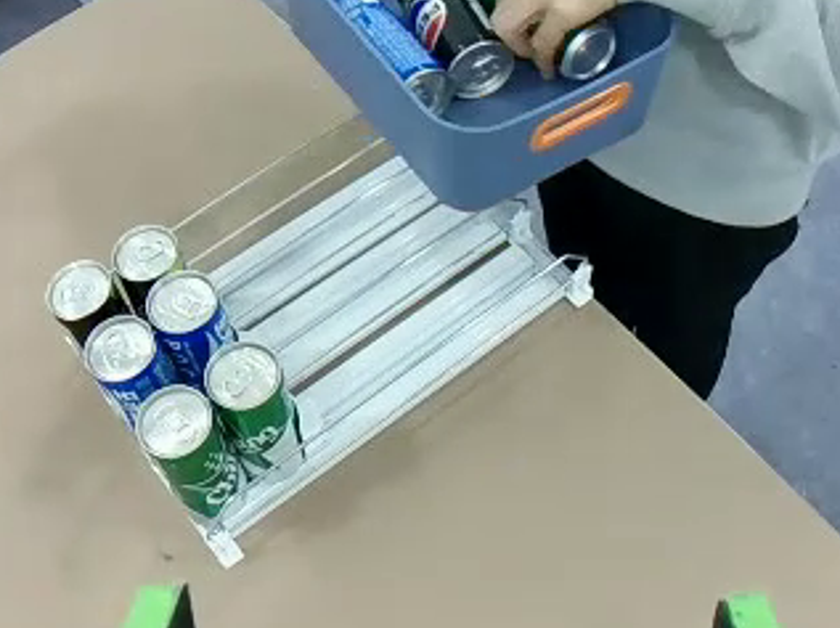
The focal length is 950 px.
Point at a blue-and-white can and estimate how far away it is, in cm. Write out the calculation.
Pixel: (186, 314)
Edge pixels: (160, 343), (224, 311)
Apparent size = √((224 - 160)² + (343 - 311)²) = 72 px
True size ≈ 5.0 cm
Distance from the camera = focal length · true size / apparent size = 950 · 5.0 / 72 = 66.0 cm
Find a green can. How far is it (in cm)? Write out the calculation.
Pixel: (181, 433)
Edge pixels: (160, 471), (221, 434)
Apparent size = √((221 - 160)² + (471 - 434)²) = 71 px
True size ≈ 4.8 cm
Distance from the camera = focal length · true size / apparent size = 950 · 4.8 / 71 = 64.2 cm
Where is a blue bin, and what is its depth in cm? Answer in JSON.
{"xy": [480, 152], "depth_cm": 58.6}
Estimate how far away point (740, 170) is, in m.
0.795
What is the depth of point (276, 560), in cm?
70.3
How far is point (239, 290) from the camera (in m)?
0.812
